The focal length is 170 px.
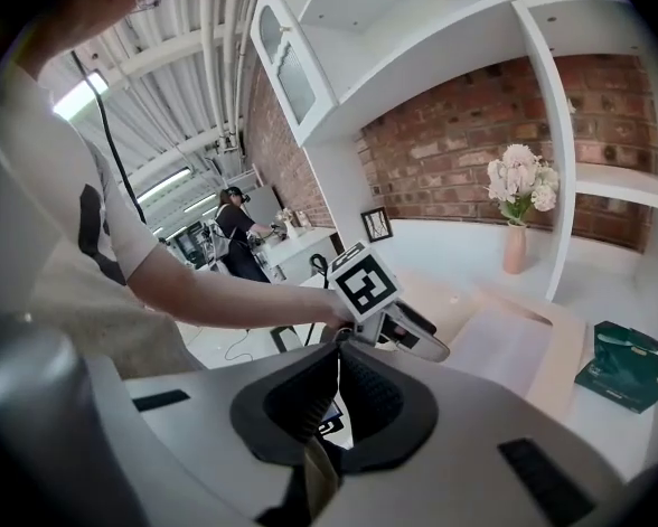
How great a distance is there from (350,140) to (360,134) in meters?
0.084

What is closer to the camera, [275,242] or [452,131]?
[452,131]

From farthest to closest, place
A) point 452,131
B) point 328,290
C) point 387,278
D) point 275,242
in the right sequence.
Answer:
point 275,242 > point 452,131 > point 328,290 > point 387,278

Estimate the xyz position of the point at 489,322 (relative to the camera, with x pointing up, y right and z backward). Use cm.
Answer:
(-11.4, 30.0, -23.2)

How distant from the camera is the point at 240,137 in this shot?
2.575 meters

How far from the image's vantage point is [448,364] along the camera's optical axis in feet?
0.726

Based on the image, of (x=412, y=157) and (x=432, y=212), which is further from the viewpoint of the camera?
(x=432, y=212)

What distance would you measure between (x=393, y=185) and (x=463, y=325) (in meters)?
0.639

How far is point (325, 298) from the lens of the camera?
232 millimetres

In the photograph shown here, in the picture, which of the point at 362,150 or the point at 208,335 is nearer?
the point at 362,150

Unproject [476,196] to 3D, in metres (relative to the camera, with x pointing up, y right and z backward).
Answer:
(0.218, 0.470, -0.412)

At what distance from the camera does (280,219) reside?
1.537 m

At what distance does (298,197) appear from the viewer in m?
1.817

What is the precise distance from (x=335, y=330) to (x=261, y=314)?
0.356 ft

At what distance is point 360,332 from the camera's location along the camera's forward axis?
0.188 m

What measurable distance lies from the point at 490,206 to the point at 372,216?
1.536 feet

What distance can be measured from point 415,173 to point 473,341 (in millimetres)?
604

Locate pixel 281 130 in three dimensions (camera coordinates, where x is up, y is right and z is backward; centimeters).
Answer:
(121.4, -45.2, -129.8)

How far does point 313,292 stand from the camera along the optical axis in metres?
0.240

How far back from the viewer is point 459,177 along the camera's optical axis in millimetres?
430

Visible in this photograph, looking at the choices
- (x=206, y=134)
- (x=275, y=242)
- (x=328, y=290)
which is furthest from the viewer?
(x=206, y=134)

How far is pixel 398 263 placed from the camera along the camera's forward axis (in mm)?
555

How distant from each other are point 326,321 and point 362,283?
8.9cm
